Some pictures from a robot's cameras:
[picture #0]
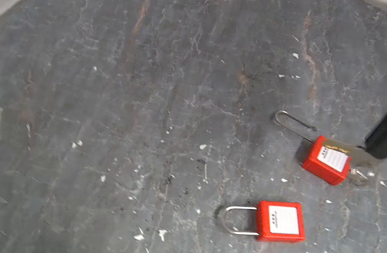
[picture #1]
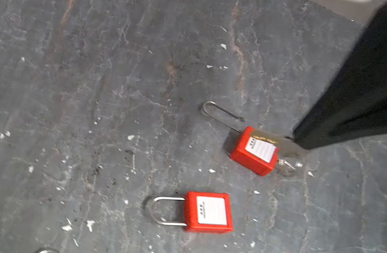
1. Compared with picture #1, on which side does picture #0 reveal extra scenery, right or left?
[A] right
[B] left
B
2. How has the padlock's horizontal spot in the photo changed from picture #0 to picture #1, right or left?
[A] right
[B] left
B
